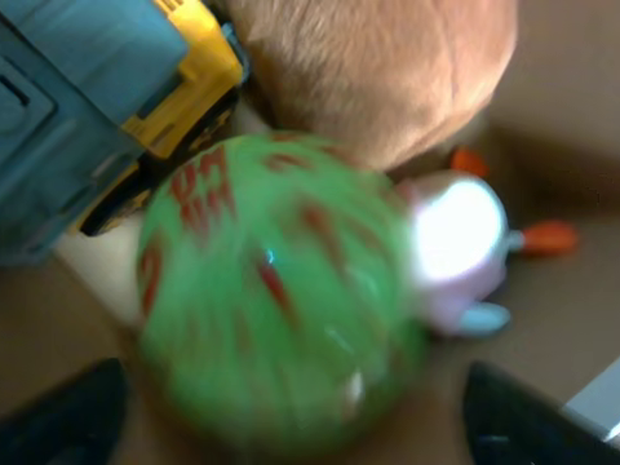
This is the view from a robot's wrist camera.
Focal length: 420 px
**Question:** between the blurred green ball at [277, 291] and pixel [472, 140] which is further from camera
**Answer:** Pixel [472, 140], by depth.

**Question:** Is the camera more than 20 centimeters away from the truck at [12, 116]?
**Answer:** No.

**Question:** Quick one: depth of pixel [63, 269]?
**Answer:** It's about 16.2 centimeters away.

**Question:** Distance of pixel [264, 237] from the lens?
**Answer:** Maybe 9.5 centimeters.

